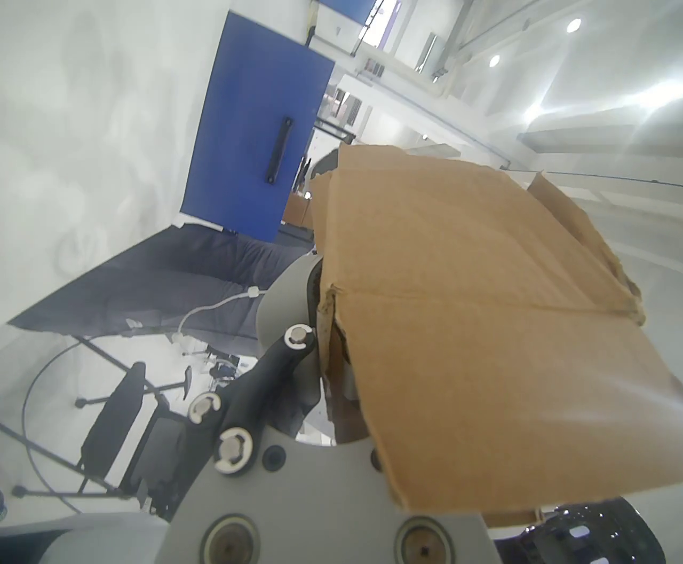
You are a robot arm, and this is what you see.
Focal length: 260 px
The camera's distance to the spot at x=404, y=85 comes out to 4961 millimetres.
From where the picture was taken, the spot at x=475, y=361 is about 64 millimetres away.
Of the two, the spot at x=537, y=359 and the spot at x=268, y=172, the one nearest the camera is the spot at x=537, y=359.
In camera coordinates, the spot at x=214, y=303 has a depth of 747 millimetres.
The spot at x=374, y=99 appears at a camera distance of 5224 millimetres.
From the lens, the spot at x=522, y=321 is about 72 millimetres away.
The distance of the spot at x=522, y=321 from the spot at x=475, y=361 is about 22 millimetres.
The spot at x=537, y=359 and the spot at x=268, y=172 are 570 millimetres apart.
